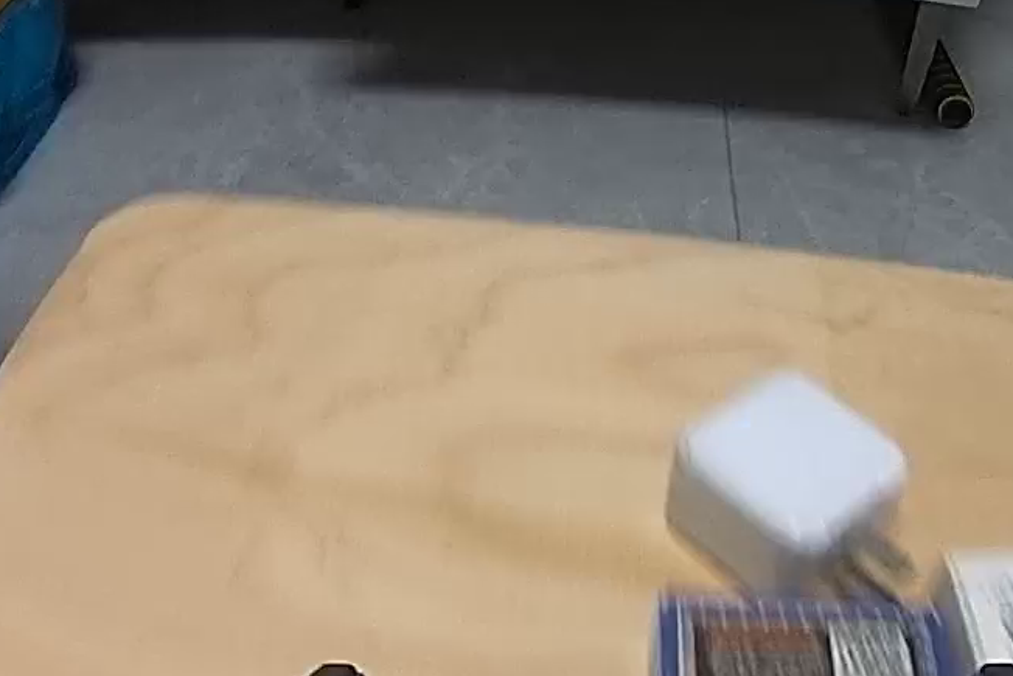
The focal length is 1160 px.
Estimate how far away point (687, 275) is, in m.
0.336
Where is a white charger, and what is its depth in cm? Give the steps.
Pixel: (786, 482)
Opposite edges: (669, 481), (903, 488)
Size in pixels = sqrt((903 - 669)^2 + (488 - 481)^2) = 234 px
Real size ≈ 5.2 cm
Depth = focal length * real size / size in pixels = 1160 * 5.2 / 234 = 25.8 cm
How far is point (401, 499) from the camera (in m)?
0.267
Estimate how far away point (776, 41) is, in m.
1.251
